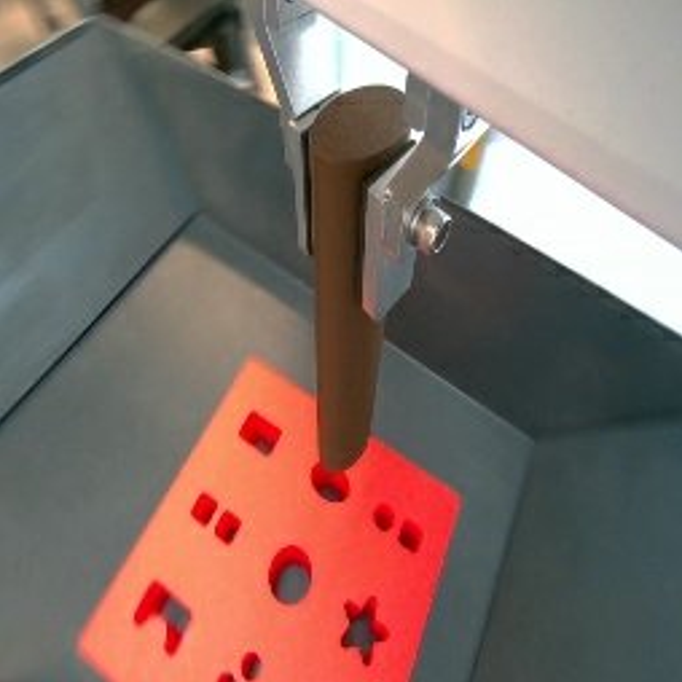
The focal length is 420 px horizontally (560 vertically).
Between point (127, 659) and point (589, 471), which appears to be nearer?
point (127, 659)

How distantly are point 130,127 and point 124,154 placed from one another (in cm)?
2.6

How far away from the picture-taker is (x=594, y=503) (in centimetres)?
37.5

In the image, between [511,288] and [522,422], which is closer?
[511,288]

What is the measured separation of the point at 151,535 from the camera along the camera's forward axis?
34.9 cm

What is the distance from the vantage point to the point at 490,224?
398 mm

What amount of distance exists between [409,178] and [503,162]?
15.06 inches

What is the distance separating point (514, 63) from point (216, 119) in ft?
1.601

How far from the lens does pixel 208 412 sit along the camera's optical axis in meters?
0.455

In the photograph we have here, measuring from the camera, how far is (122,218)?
1.669ft

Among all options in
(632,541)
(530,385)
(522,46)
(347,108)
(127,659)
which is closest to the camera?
(522,46)

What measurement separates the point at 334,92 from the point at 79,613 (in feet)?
1.329

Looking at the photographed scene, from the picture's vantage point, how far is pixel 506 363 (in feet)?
1.455

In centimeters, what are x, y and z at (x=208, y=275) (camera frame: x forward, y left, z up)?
(53.8, 17.2, 6.4)

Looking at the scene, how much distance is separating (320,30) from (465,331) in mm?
363

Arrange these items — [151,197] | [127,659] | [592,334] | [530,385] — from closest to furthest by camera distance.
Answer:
1. [127,659]
2. [592,334]
3. [530,385]
4. [151,197]

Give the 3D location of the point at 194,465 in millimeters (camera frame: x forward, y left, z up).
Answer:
(378, 133, -85)

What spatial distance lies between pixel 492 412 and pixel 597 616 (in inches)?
7.26

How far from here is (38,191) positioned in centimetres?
43.8

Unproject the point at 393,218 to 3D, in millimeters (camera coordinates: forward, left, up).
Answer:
(118, -15, 26)

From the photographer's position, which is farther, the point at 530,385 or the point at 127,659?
the point at 530,385

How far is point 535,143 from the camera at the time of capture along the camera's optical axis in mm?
73

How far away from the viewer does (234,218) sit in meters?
0.554
